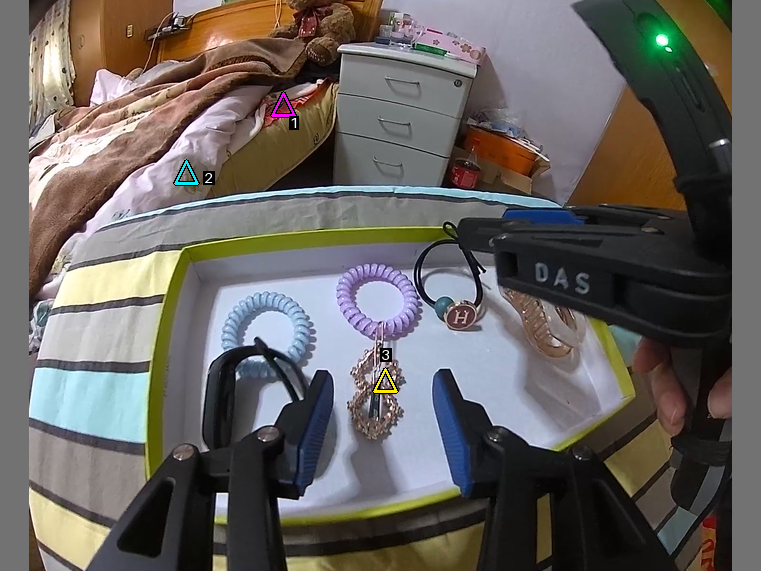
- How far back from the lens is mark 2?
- 39.6cm.
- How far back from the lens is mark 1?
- 68.7cm.
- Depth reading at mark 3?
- 15.3cm.
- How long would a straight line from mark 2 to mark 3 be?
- 48.0cm.
